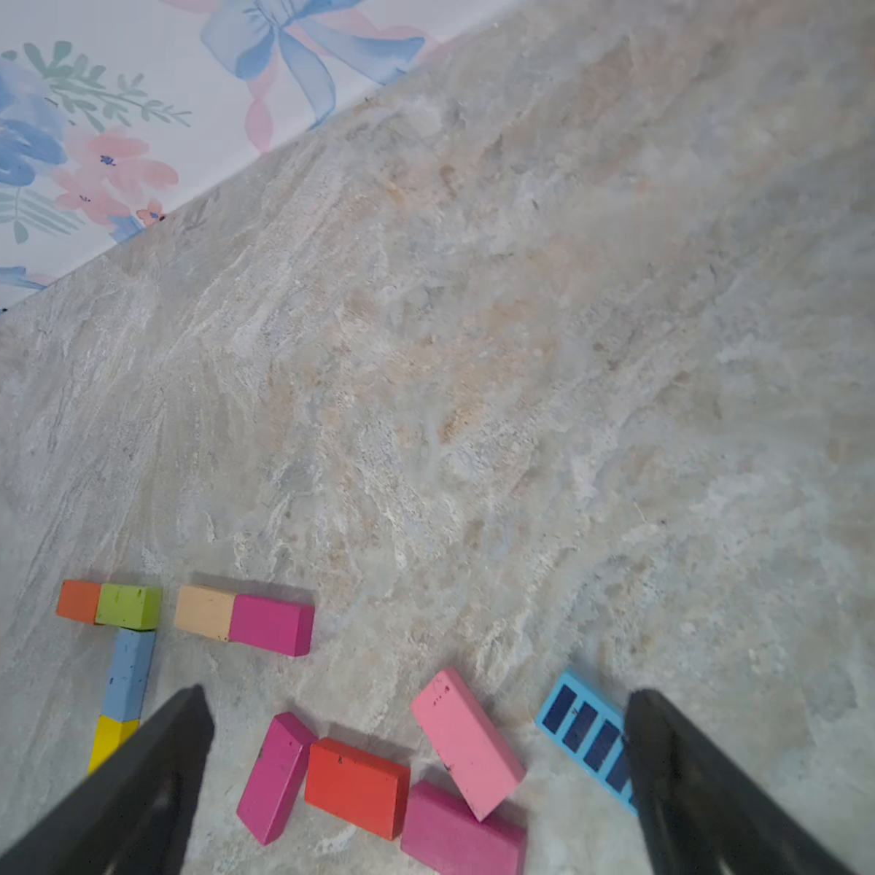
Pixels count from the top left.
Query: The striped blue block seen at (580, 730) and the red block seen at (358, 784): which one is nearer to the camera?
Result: striped blue block
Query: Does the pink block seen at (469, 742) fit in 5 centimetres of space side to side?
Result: yep
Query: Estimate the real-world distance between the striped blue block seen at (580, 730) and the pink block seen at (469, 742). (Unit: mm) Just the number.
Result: 58
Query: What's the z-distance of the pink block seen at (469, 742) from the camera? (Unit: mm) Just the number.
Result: 254
